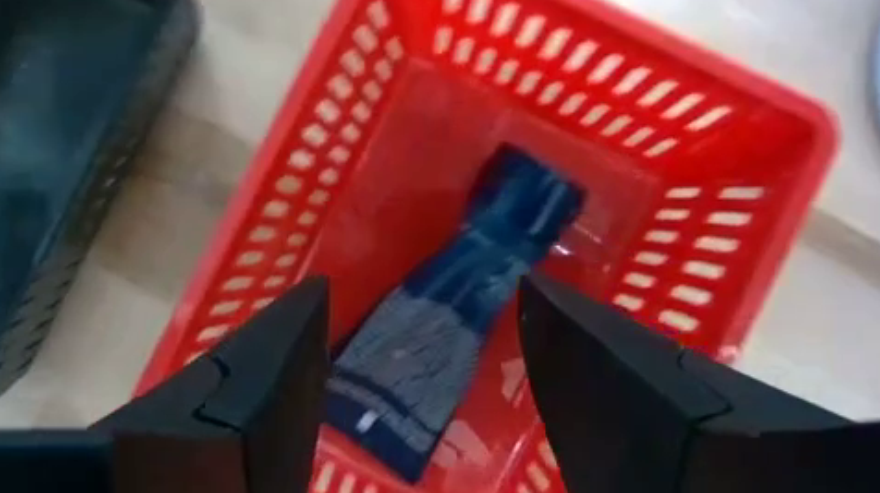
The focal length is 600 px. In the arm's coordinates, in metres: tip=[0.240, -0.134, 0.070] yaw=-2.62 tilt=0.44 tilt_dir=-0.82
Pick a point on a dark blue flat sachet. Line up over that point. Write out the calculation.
Dark blue flat sachet: pixel (459, 292)
Spot straight below the gripper: (440, 287)
Offset right in the image ≈ 0.006 m
Offset up in the image ≈ -0.001 m
Image right, in the arm's axes = (cos(yaw), sin(yaw)) = (cos(-2.62), sin(-2.62)) = (-0.867, -0.498)
Image up, in the arm's axes = (-sin(yaw), cos(yaw)) = (0.498, -0.867)
Move = offset right × image right + offset up × image up = 0.006 × (-0.867, -0.498) + (-0.001) × (0.498, -0.867) = (-0.006, -0.002) m
New position = tip + move = (0.240, -0.134) + (-0.006, -0.002) = (0.234, -0.136) m
Distance to move = √((-0.006)² + (-0.002)²) = 0.006 m
Lined up before moving (within 0.02 m)? 0.006 < 0.02, so yes
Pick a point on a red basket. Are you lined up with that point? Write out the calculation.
Red basket: pixel (625, 26)
Spot straight below the gripper: (440, 287)
Offset right in the image ≈ 0.041 m
Offset up in the image ≈ 0.059 m
Image right, in the arm's axes = (cos(yaw), sin(yaw)) = (cos(-2.62), sin(-2.62)) = (-0.867, -0.498)
Image up, in the arm's axes = (-sin(yaw), cos(yaw)) = (0.498, -0.867)
Move = offset right × image right + offset up × image up = 0.041 × (-0.867, -0.498) + 0.059 × (0.498, -0.867) = (-0.006, -0.072) m
New position = tip + move = (0.240, -0.134) + (-0.006, -0.072) = (0.234, -0.206) m
Distance to move = √((-0.006)² + (-0.072)²) = 0.072 m
Lined up (within 0.02 m)? 0.072 ≥ 0.02, so no
